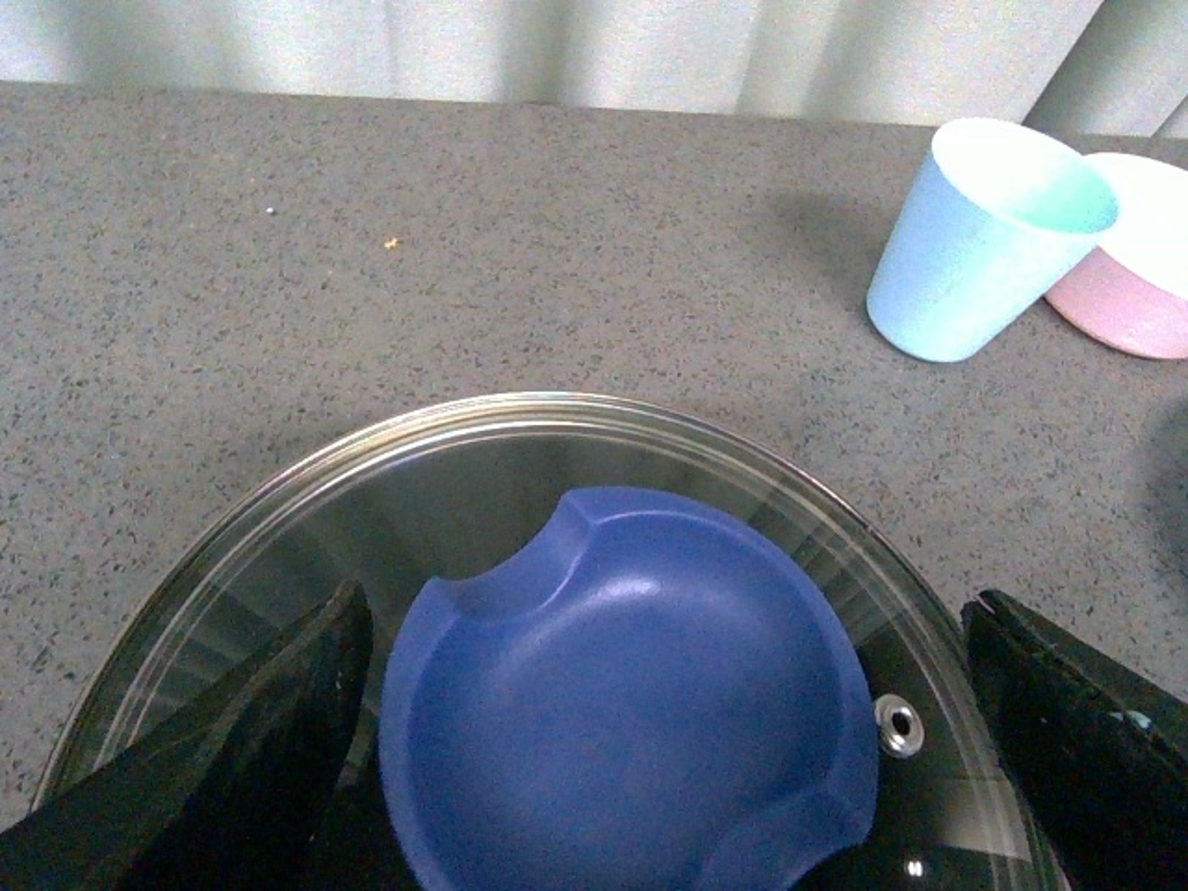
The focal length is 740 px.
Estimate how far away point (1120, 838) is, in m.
0.07
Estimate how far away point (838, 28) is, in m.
0.44
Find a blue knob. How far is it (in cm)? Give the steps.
Pixel: (620, 695)
Opposite edges: (383, 688), (867, 688)
Span in pixels = 867 − 383 = 484 px
Real span ≈ 5.8 cm
Distance = focal length × real span ÷ span in pixels = 740 × 5.8 ÷ 484 = 8.9 cm
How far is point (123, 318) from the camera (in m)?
0.28
